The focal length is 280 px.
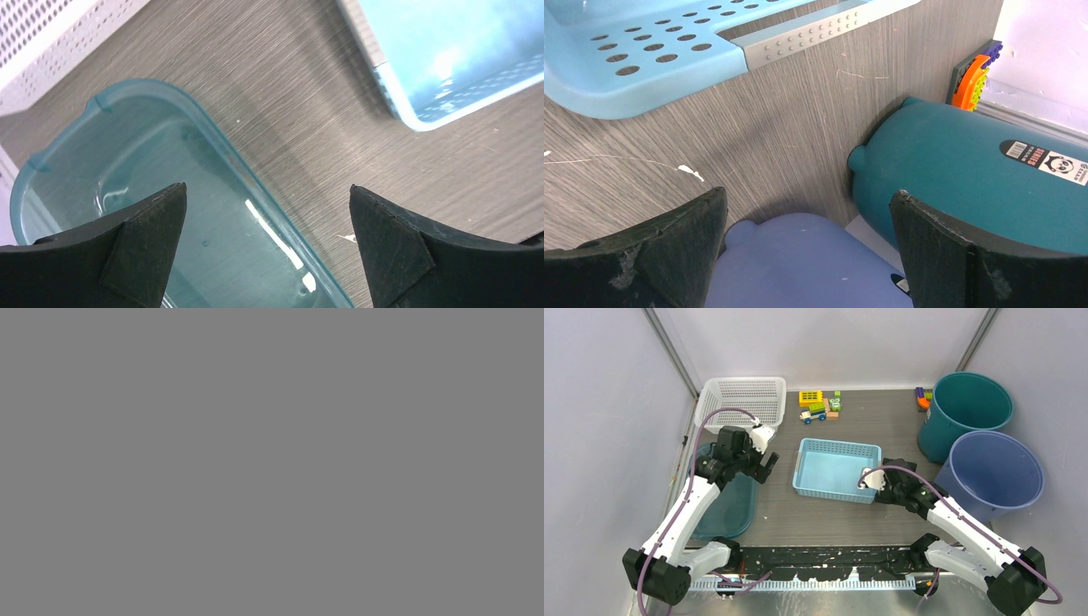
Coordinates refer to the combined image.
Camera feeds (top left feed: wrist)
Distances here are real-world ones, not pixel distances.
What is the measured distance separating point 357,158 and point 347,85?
0.267ft

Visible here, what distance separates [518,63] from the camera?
0.270 meters

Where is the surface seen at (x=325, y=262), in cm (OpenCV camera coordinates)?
(6.4, 12.8, 32.9)

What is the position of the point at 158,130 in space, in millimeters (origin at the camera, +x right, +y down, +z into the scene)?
(-141, -30, 341)

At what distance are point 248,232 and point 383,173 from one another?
17.3 cm

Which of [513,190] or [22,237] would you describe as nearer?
[513,190]

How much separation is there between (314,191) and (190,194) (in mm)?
153

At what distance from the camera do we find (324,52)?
0.994 ft

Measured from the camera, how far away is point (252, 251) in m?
0.341

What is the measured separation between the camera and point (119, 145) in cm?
35.0

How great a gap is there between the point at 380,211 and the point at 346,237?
23.3cm

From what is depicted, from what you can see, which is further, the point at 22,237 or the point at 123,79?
the point at 22,237

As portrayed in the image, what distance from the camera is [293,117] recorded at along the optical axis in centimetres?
31.6

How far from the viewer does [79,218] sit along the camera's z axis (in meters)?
0.371

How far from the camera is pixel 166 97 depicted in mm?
335

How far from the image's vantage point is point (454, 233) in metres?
0.082

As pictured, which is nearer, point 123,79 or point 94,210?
point 123,79
